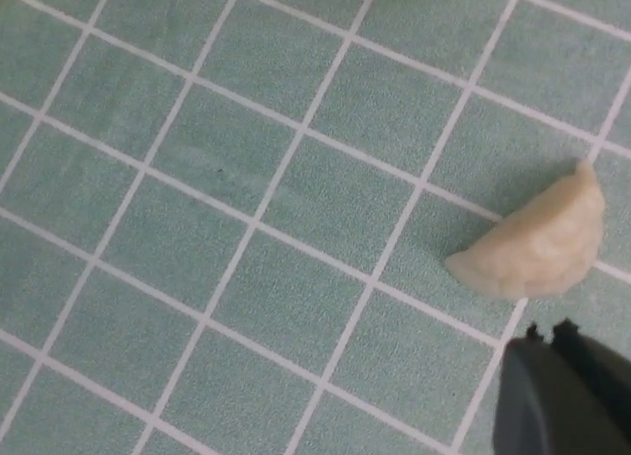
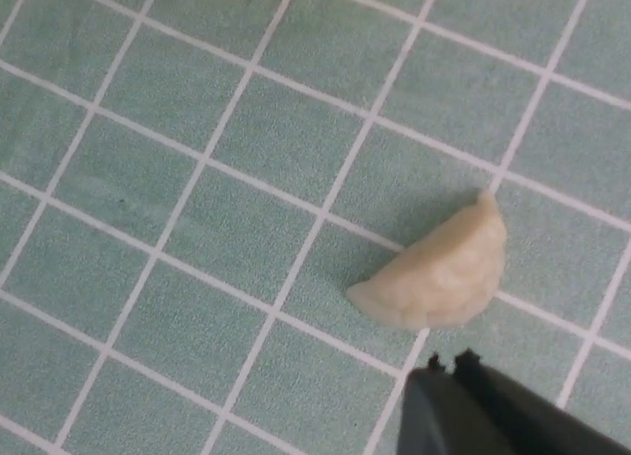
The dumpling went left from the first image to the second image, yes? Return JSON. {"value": "yes"}
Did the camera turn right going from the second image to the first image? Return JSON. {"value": "no"}
